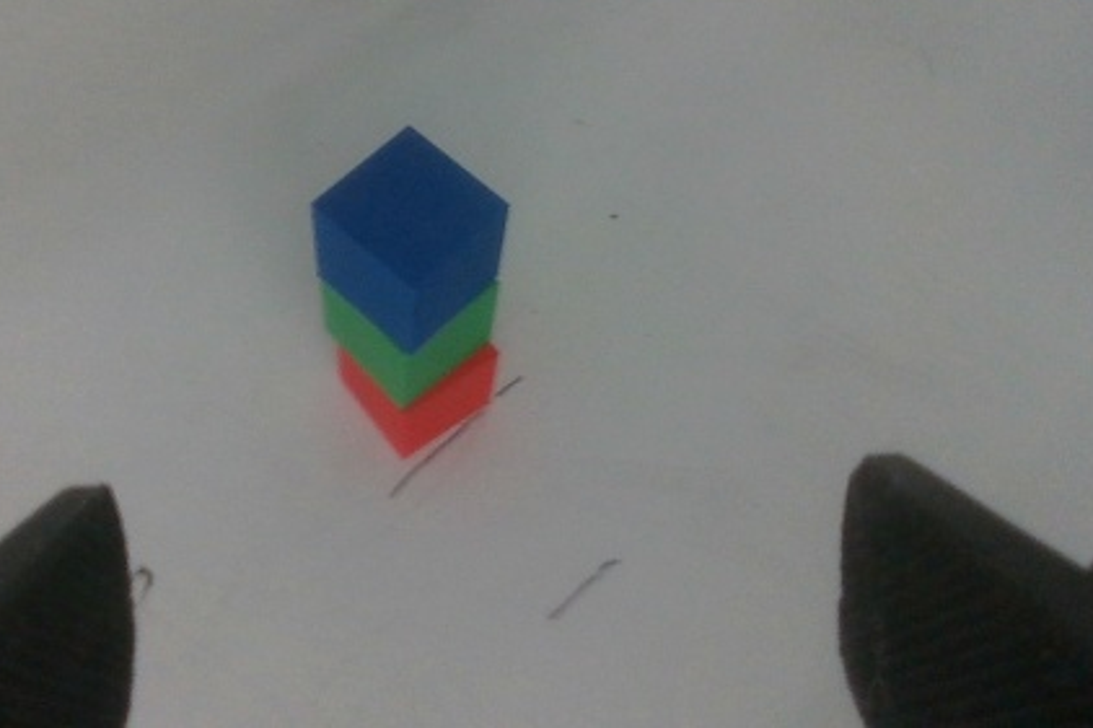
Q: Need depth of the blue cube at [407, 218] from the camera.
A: 39.8 cm
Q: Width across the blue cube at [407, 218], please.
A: 6.2 cm
